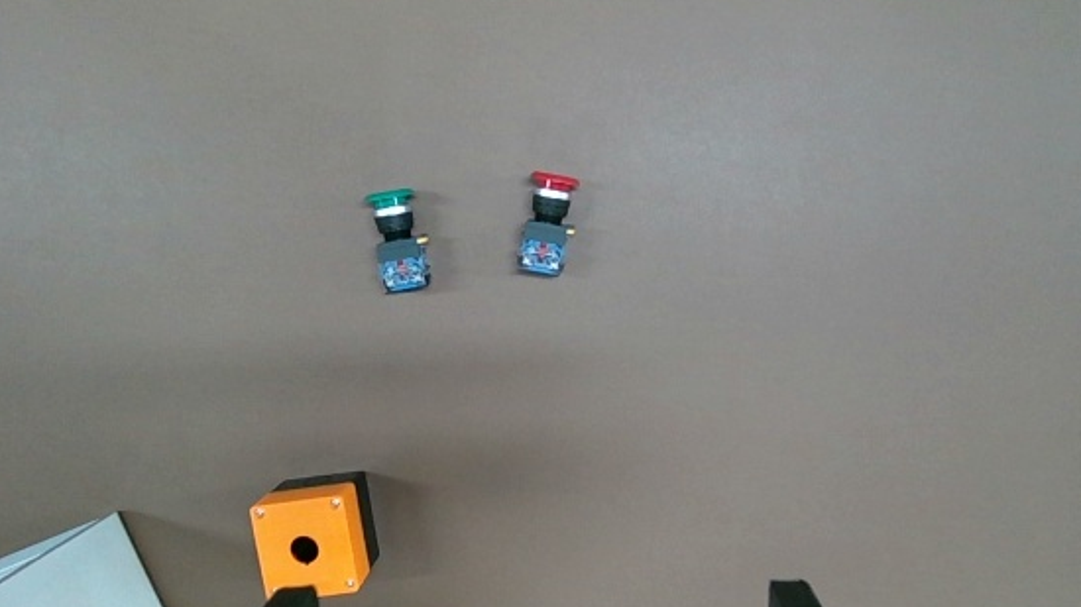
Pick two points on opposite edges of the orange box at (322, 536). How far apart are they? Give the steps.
Actual size ≈ 8.9 cm
Edges: (255, 547), (373, 528)
Size in pixels = √((373 − 255)² + (547 − 528)²) = 120 px
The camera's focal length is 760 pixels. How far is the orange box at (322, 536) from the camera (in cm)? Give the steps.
Depth = focal length × actual size / size in pixels = 760 × 8.9 / 120 = 56.4 cm
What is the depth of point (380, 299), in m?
0.622
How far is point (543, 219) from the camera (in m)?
0.601
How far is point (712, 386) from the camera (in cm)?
63.4
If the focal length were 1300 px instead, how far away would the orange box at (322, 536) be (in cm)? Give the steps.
Depth = focal length × actual size / size in pixels = 1300 × 8.9 / 120 = 96.4 cm
